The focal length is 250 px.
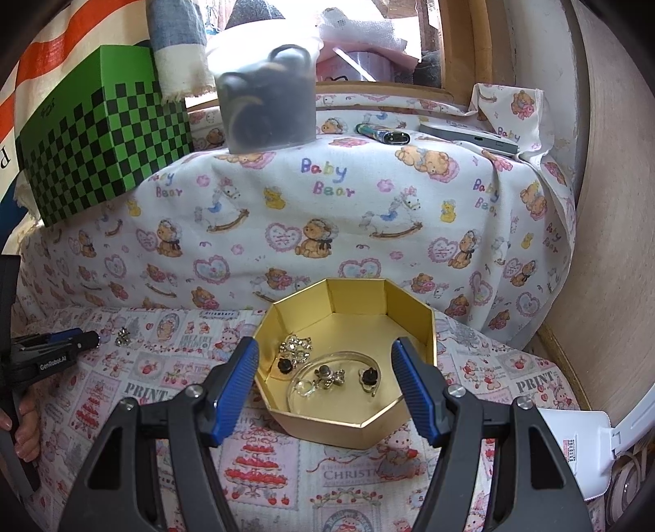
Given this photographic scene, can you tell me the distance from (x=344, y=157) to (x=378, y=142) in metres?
0.036

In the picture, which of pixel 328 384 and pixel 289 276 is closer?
pixel 328 384

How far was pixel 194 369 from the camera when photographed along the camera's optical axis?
0.177m

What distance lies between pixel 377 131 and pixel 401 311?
0.470ft

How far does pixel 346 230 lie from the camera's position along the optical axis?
18.6 cm

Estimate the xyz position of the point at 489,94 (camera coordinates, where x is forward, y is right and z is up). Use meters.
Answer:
(0.179, 0.184, 0.203)

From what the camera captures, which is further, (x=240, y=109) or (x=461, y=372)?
(x=461, y=372)

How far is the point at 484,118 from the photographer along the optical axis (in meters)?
0.210

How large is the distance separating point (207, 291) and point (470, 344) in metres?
0.255

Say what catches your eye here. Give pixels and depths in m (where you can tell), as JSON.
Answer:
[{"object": "lighter", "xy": [385, 134], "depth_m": 0.159}, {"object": "grey tub", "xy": [266, 102], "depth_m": 0.143}, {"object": "gold octagonal box", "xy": [413, 323], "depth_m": 0.178}, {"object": "clear bangle", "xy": [328, 364]}, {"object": "green checkered box", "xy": [98, 143]}]

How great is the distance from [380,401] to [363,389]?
0.048 feet

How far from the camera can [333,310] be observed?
0.726 feet

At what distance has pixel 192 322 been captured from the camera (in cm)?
22.0

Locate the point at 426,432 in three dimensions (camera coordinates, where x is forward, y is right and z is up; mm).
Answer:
(63, 32, -49)

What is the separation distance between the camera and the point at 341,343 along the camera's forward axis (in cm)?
19.4

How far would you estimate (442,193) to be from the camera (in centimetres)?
16.2

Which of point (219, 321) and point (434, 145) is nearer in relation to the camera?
point (434, 145)

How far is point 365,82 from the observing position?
23.9 cm
